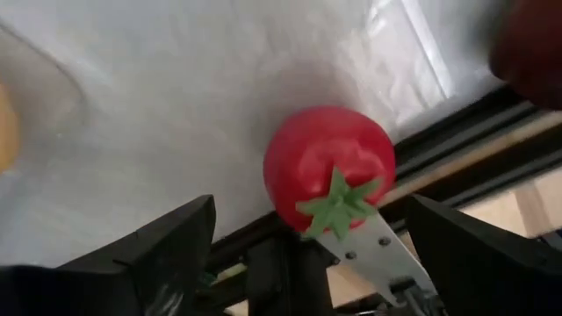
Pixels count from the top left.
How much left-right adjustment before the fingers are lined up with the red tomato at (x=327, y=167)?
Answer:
right: 0.9 centimetres
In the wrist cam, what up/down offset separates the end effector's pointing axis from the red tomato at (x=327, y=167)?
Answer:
up: 0.6 centimetres
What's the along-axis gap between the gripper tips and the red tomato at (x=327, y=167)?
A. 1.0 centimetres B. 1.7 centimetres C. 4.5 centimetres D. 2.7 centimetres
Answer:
D
